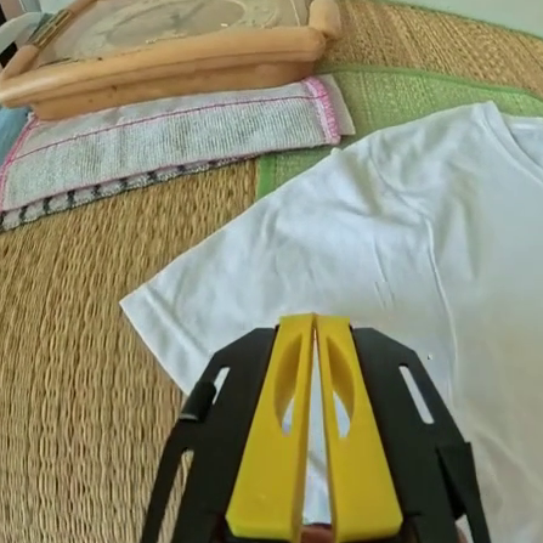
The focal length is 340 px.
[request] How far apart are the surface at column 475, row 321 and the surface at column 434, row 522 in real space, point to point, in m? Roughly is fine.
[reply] Roughly 0.22 meters
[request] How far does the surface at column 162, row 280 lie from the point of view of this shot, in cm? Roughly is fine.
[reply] Roughly 26 centimeters
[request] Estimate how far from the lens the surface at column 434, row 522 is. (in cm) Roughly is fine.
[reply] Roughly 5 centimeters
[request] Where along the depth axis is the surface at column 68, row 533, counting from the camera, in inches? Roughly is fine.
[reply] Roughly 7 inches
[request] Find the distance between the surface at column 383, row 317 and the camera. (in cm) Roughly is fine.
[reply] Roughly 23 centimeters
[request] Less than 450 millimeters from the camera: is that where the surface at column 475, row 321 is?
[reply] Yep
